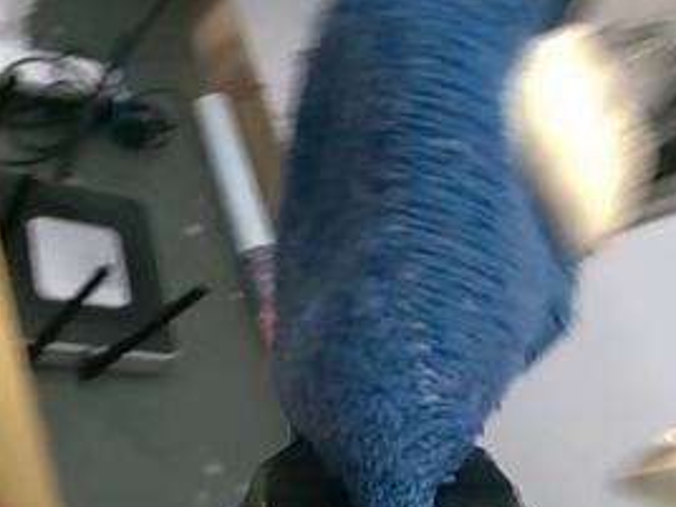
- depth of the blue sock seen at (419, 238): 8.3 centimetres
- the spot at (518, 51) camera range: 9.7 centimetres
- the spot at (465, 205) distance from viewpoint: 8.5 centimetres
- dist the blue sock seen at (419, 238) to the spot at (399, 112): 1.3 centimetres
- the spot at (409, 26) ↔ the spot at (518, 51) distance: 1.1 centimetres
- the spot at (306, 109) camera distance: 10.3 centimetres
